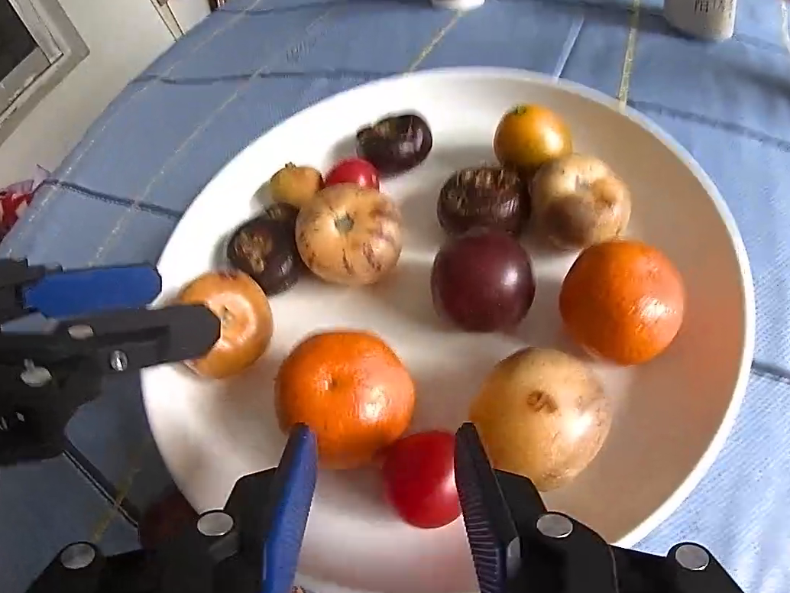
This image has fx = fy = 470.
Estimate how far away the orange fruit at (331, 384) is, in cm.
15.1
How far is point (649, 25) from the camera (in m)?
0.296
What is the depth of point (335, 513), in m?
0.158
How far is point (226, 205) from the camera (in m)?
0.237
